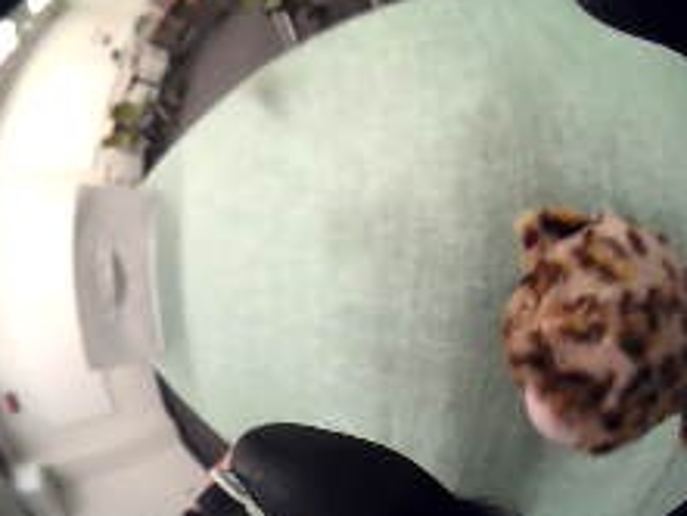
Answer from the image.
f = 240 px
Q: For this image, determine the depth of the spot at [427, 188].
A: 0.12 meters
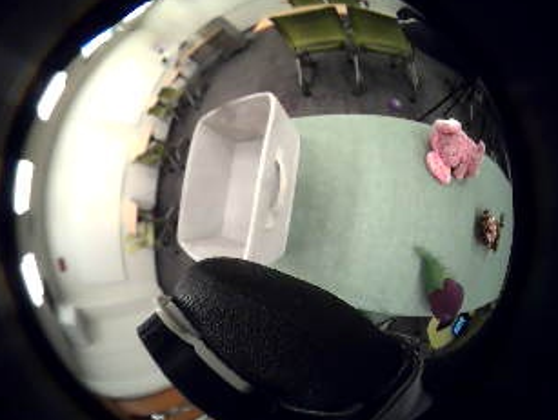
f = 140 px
Q: For this image, determine the depth of the spot at [213, 95].
A: 1.55 meters
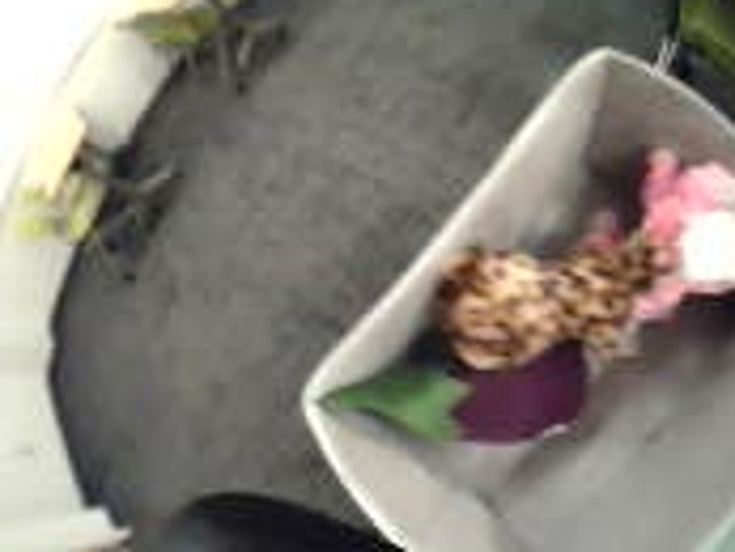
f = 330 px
Q: For this image, determine the depth of the spot at [201, 180].
A: 1.59 meters
